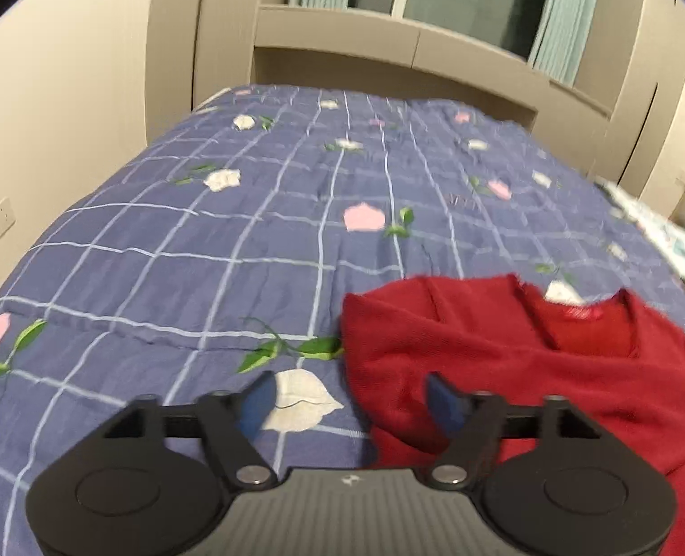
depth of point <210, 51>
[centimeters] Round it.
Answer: Approx. 117 centimeters.
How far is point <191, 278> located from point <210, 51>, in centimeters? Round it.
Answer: Approx. 148 centimeters.
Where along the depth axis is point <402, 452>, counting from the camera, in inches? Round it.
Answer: Approx. 5 inches.
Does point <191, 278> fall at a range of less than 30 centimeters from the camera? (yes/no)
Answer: Yes.
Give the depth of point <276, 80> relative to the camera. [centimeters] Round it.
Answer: Approx. 138 centimeters.
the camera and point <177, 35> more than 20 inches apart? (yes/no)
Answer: Yes.
